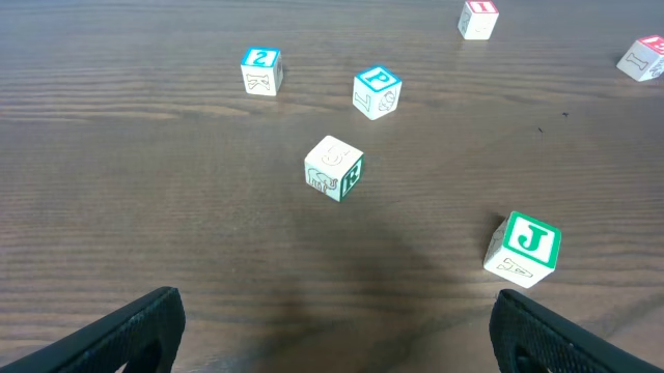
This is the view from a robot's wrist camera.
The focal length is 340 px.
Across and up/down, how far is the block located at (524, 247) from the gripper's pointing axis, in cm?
right 11.0 cm, down 4.4 cm
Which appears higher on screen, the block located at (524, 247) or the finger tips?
the block located at (524, 247)
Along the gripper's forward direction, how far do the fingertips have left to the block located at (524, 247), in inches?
approx. 3.5 in
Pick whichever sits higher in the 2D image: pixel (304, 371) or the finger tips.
the finger tips
